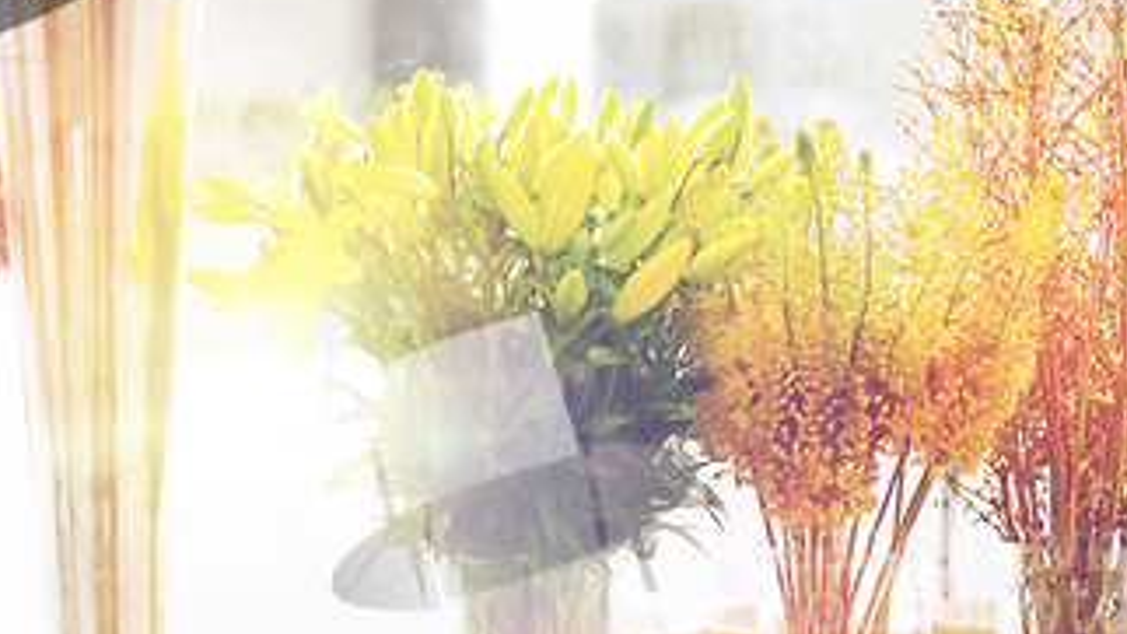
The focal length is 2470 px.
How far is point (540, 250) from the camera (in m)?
1.96
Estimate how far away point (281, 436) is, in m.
2.56
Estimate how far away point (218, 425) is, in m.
2.55
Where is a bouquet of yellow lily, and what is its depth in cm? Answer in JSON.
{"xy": [516, 432], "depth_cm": 196.2}
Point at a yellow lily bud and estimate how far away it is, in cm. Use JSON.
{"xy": [568, 201], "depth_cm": 194.0}
